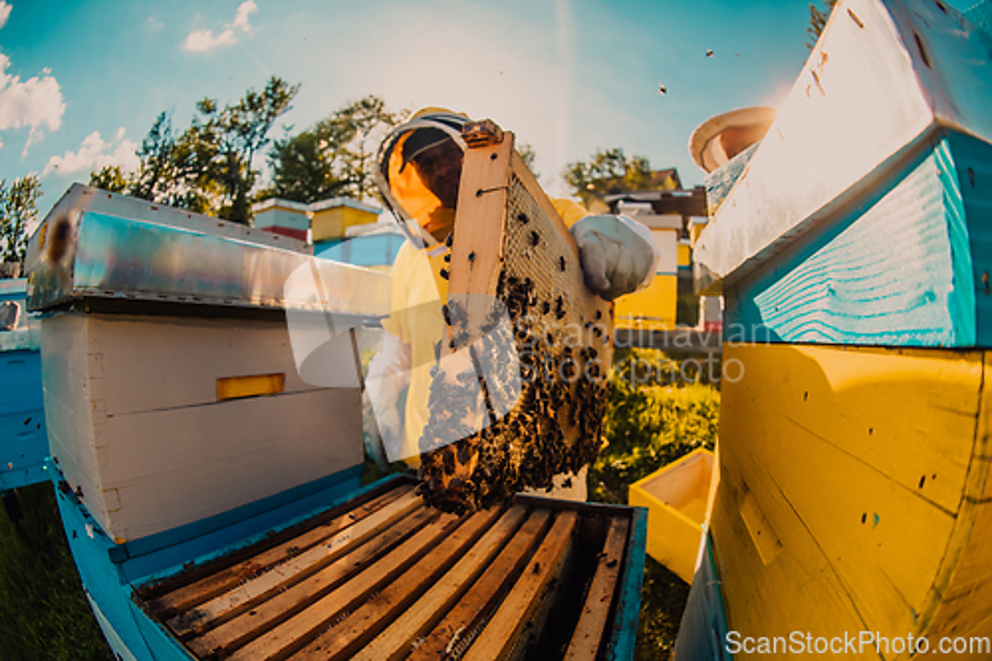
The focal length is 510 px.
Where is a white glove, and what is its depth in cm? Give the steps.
Location: (387, 396)
Opposite edges: (381, 465), (391, 334)
Apparent size = √((391 − 381)² + (465 − 334)²) = 131 px
Real size ≈ 31.6 cm
Distance = focal length × real size / apparent size = 510 × 31.6 / 131 = 123.0 cm
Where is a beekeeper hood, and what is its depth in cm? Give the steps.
Location: (409, 175)
Opposite edges: (407, 235), (427, 108)
Apparent size = √((427 − 407)² + (235 − 108)²) = 129 px
Real size ≈ 24.6 cm
Distance = focal length × real size / apparent size = 510 × 24.6 / 129 = 97.3 cm
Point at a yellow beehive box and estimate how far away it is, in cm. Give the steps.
Location: (675, 511)
Opposite edges: (669, 568), (683, 457)
Apparent size = √((683 − 669)² + (568 − 457)²) = 112 px
Real size ≈ 28.1 cm
Distance = focal length × real size / apparent size = 510 × 28.1 / 112 = 128.0 cm
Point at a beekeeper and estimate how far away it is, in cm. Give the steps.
Location: (423, 261)
Opposite edges: (375, 419), (467, 118)
Apparent size = √((467 − 375)² + (419 − 118)²) = 315 px
Real size ≈ 60.6 cm
Distance = focal length × real size / apparent size = 510 × 60.6 / 315 = 98.1 cm
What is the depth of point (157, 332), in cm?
72.2
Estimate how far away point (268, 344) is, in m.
0.849
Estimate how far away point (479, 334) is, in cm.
54.5
